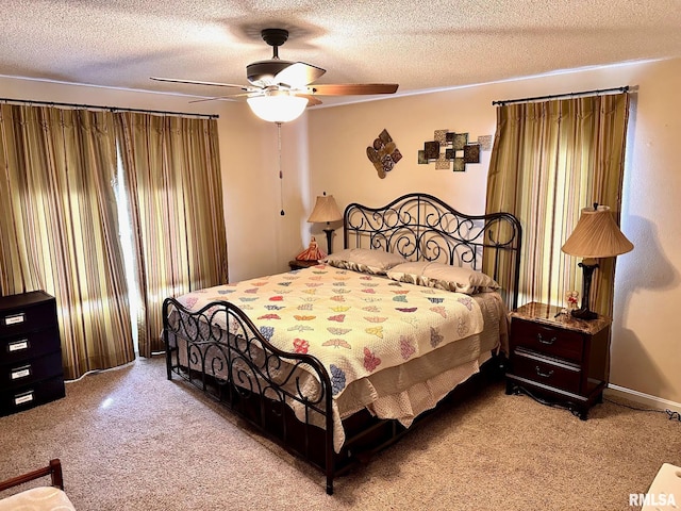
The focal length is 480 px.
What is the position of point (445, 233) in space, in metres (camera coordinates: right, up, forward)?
(0.96, 0.20, 4.38)

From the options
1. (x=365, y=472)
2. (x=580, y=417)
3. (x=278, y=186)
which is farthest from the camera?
(x=278, y=186)

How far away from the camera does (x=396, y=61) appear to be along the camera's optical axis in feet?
10.2

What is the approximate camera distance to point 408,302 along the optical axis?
11.4 feet

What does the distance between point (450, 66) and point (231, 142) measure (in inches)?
98.3

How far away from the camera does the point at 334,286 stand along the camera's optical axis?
398 centimetres

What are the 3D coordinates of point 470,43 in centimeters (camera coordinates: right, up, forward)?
(73, 119, 267)

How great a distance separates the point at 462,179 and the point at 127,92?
302cm

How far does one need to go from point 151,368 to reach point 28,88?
243 cm

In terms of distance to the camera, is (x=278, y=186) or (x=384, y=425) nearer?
(x=384, y=425)

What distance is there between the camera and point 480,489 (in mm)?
2553

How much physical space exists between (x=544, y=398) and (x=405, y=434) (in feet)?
3.76

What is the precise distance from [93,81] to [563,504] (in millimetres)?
4273

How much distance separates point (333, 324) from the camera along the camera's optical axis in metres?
3.02

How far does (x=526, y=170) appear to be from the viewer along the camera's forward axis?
377cm

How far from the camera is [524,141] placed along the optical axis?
12.3ft

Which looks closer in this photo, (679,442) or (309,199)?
(679,442)

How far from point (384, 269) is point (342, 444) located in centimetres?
208

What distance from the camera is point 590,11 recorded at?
6.92 ft

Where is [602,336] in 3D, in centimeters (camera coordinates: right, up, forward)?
(187, -58, 339)

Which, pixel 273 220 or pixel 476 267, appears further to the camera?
pixel 273 220

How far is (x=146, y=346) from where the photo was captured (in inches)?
173

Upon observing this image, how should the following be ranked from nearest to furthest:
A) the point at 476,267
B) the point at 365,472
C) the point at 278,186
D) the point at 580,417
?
1. the point at 365,472
2. the point at 580,417
3. the point at 476,267
4. the point at 278,186
